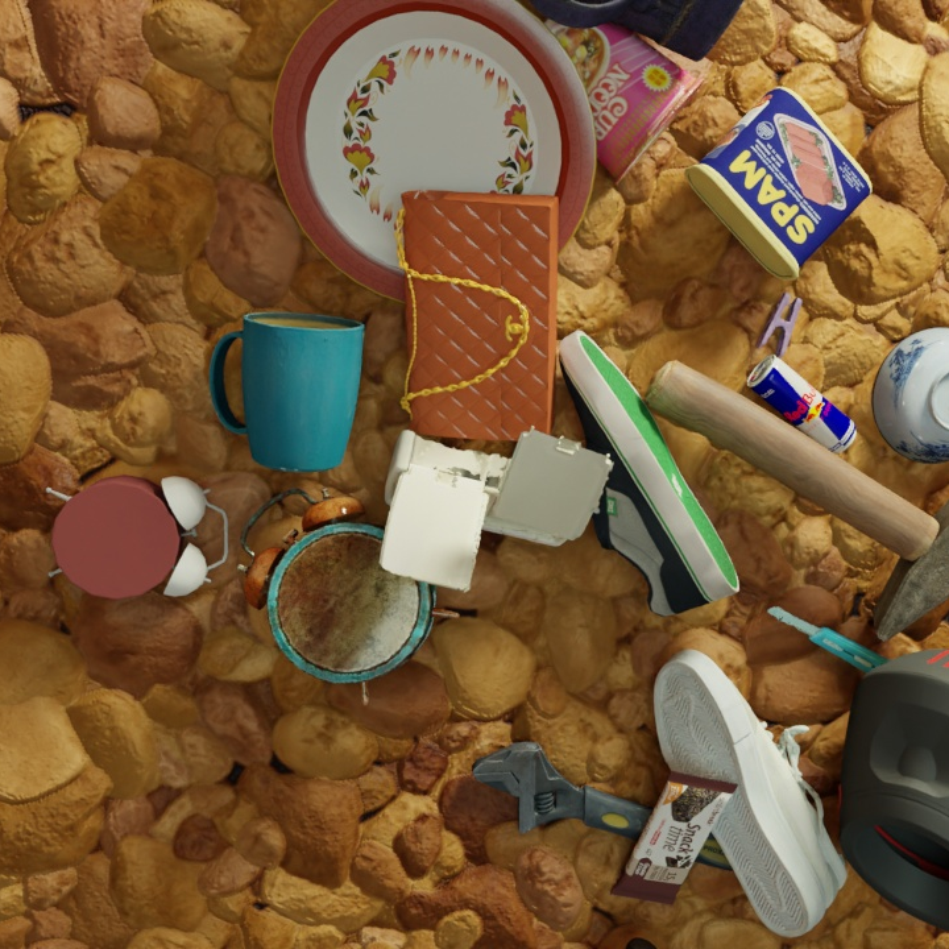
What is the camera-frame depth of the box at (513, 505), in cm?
83.0
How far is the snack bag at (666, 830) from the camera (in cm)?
97.3
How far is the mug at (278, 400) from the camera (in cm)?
86.2
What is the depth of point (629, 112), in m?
0.82
